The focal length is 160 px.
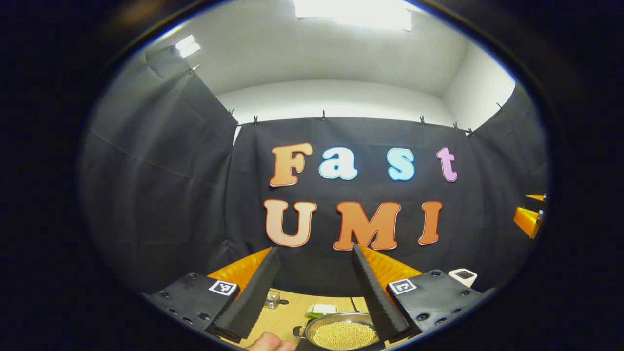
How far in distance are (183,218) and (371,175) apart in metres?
1.036

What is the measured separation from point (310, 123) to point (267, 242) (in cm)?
102.4

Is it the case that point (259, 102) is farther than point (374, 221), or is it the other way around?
point (259, 102)

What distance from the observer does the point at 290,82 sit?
246.3 cm

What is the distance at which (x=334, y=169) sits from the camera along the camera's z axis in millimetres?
937

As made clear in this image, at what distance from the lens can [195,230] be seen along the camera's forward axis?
574 millimetres

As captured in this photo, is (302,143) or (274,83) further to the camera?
(274,83)

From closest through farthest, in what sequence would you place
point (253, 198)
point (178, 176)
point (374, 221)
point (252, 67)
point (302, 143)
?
1. point (178, 176)
2. point (374, 221)
3. point (253, 198)
4. point (302, 143)
5. point (252, 67)

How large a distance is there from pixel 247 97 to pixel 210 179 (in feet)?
8.332

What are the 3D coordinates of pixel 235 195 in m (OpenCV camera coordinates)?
(-0.489, 0.132, 0.917)

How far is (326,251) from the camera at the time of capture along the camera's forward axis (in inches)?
29.25

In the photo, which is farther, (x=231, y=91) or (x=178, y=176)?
(x=231, y=91)

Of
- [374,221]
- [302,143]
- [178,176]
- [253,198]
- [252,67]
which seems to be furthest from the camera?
[252,67]

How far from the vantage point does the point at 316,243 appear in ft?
2.520

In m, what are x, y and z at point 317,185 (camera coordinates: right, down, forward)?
(0.036, 0.055, 0.904)

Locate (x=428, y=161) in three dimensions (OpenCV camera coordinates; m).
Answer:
(0.800, -0.125, 0.838)

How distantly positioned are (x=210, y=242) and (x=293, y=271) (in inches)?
19.74

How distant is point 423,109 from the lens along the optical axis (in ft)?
6.408

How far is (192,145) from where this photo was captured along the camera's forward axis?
64.1cm

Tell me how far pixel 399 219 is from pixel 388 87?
276.2cm

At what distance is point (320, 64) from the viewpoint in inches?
78.77

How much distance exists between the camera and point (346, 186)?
0.869m

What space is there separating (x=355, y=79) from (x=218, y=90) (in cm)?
283.3
